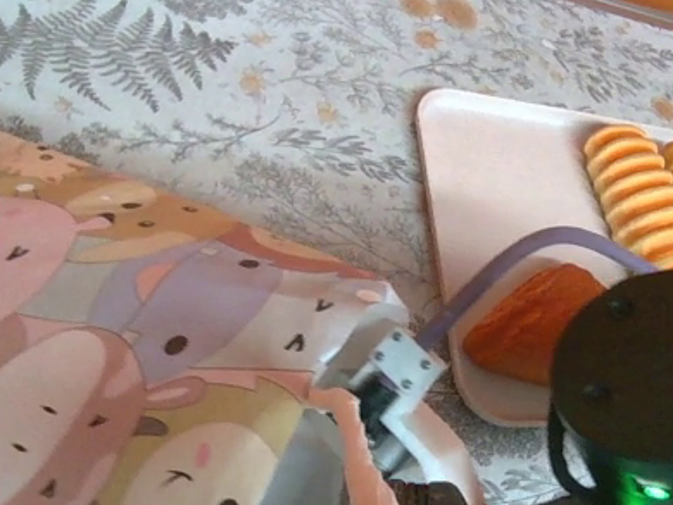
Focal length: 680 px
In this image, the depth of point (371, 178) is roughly 481mm.
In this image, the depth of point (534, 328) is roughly 411mm.
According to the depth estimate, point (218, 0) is 521mm from the camera.
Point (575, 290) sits 432mm from the camera.
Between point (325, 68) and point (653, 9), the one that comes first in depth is point (325, 68).
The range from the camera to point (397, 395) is 219mm.
